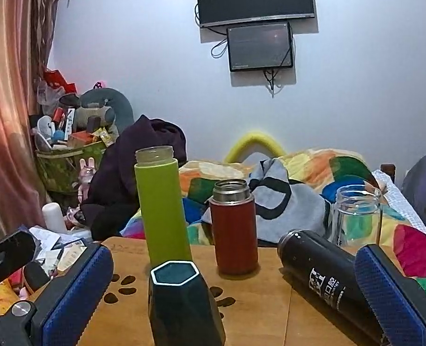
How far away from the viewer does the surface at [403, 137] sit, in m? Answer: 1.624
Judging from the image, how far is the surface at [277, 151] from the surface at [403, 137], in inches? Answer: 34.9
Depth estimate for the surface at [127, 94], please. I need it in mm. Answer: 2070
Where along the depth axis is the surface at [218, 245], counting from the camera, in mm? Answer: 397
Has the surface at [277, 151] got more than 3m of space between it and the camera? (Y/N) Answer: N
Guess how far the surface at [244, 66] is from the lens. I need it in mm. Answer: 1727
